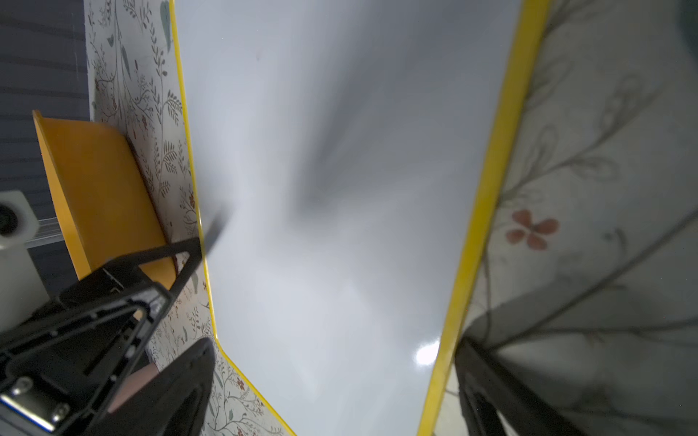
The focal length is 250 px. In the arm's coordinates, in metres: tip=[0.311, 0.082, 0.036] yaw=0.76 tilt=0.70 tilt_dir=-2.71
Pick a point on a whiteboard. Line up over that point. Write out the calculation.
Whiteboard: pixel (343, 97)
Going straight down, the gripper lands at: (378, 314)
Gap right in the image ≈ -0.019 m
Gap up in the image ≈ 0.091 m
Image right, in the arm's axes = (cos(yaw), sin(yaw)) = (cos(0.76), sin(0.76)) = (0.725, 0.689)
Image up, in the arm's axes = (-sin(yaw), cos(yaw)) = (-0.689, 0.725)
Move = gap right × image right + gap up × image up = -0.019 × (0.725, 0.689) + 0.091 × (-0.689, 0.725) = (-0.076, 0.053) m
Target = tip + move = (0.311, 0.082) + (-0.076, 0.053) = (0.235, 0.135) m
Distance to move = √((-0.076)² + 0.053²) = 0.093 m
Lined up before the move (within 0.02 m)? 0.093 ≥ 0.02, so no
